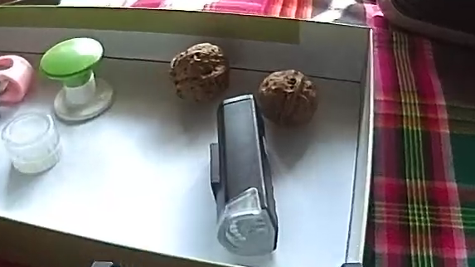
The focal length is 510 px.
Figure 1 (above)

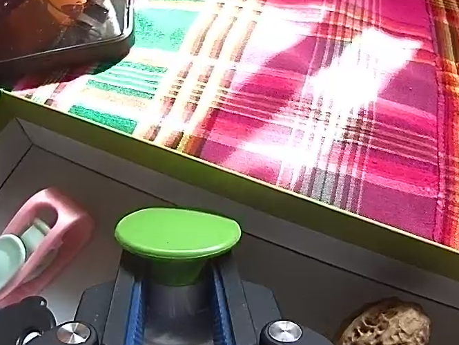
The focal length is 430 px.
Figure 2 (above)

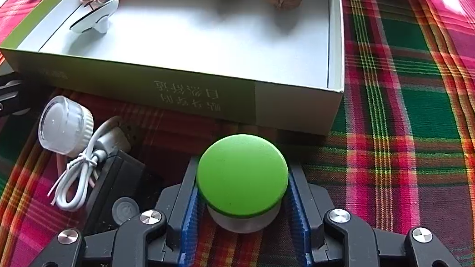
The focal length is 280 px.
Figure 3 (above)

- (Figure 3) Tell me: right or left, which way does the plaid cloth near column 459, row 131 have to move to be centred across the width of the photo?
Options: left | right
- left
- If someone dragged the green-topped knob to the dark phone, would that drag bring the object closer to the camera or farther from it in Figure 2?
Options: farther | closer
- farther
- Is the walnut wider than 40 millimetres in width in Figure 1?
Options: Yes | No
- No
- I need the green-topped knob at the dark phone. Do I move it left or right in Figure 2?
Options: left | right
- left
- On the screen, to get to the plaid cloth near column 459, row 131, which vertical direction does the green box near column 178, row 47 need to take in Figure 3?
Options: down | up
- down
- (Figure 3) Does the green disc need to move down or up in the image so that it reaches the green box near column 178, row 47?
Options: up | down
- up
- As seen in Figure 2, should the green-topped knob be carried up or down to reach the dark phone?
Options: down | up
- up
